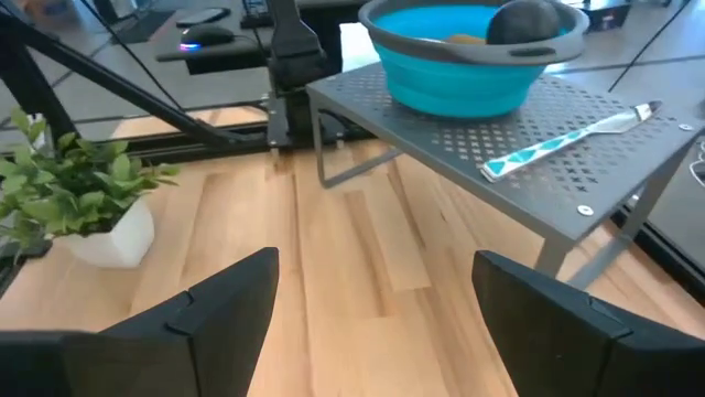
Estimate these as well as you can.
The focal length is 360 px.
**Question:** What's the move from fingertips to the dark ball at (524, 22), per gripper axis in mm? Leave out the unit. Count left and down and forward as positive.
**Answer:** (-136, -91, 236)

